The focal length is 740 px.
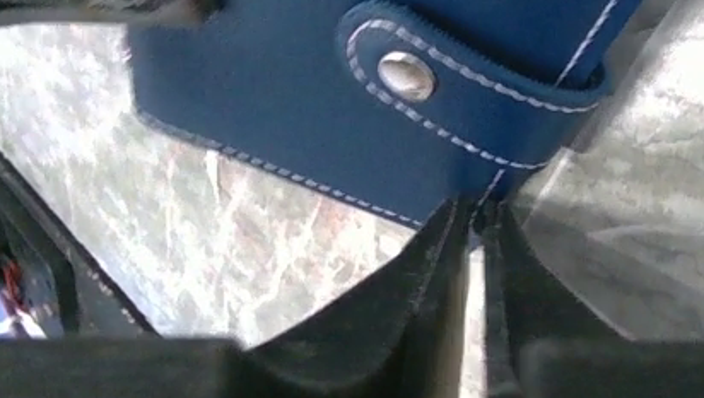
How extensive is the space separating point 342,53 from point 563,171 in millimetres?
46

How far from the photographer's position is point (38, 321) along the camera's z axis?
0.49 meters

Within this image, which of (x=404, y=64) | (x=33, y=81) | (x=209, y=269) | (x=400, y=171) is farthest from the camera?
(x=33, y=81)

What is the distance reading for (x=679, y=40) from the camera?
0.11 m

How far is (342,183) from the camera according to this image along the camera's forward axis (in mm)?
156

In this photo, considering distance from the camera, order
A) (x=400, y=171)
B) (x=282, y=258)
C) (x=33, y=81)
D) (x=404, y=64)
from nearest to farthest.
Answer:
(x=404, y=64) → (x=400, y=171) → (x=282, y=258) → (x=33, y=81)

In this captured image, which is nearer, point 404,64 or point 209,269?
point 404,64

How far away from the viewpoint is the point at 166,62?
145mm

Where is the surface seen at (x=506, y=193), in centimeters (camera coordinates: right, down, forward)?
(3.0, -0.1, 14.1)

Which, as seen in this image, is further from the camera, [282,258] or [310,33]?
[282,258]

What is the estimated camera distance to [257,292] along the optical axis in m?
0.26

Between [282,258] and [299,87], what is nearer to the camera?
[299,87]

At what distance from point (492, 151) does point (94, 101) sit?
23.7cm

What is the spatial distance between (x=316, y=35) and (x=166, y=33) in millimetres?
30

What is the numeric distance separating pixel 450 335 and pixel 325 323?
15 millimetres

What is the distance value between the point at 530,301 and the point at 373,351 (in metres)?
0.02

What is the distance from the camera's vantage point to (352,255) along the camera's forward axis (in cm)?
20.4

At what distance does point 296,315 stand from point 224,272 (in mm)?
43

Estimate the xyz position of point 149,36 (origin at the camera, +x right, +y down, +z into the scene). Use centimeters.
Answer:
(-3.5, -2.9, 14.1)

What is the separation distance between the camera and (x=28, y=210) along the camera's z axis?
0.46 meters

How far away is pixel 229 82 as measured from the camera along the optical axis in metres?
0.14

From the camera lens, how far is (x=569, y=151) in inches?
5.16

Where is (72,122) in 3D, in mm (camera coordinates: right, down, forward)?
(-120, -35, 354)
